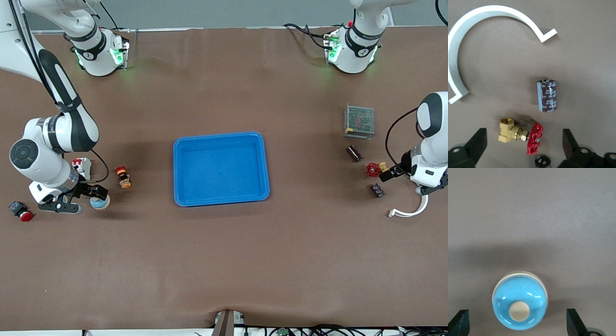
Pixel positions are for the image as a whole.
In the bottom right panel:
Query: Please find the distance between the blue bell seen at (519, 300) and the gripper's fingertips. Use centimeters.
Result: around 1.2 cm
